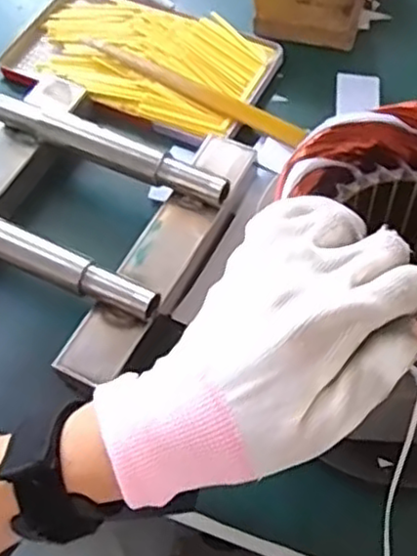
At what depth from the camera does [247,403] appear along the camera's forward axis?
10.13 inches

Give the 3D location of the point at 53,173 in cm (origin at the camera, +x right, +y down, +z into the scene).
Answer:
(-11.0, -7.5, 51.0)

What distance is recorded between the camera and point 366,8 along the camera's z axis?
579mm

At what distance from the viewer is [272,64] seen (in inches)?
21.41

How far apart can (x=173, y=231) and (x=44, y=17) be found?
251 millimetres

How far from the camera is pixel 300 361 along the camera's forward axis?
0.25m

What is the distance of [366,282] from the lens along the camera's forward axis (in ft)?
0.85

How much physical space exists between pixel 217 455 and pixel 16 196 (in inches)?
11.54

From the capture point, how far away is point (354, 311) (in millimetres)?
252

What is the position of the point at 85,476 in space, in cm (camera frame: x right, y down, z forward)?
(-4.7, 7.8, 27.0)

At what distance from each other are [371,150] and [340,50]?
0.830ft

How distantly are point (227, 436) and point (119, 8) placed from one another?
43.8 cm

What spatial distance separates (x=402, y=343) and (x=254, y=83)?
32.7cm

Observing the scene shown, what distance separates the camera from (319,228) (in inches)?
10.68

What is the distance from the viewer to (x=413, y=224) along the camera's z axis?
1.217ft

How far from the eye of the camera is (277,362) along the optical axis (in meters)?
0.25

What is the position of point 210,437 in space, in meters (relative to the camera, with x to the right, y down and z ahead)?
(0.001, 0.061, 0.261)

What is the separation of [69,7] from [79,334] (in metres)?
0.32
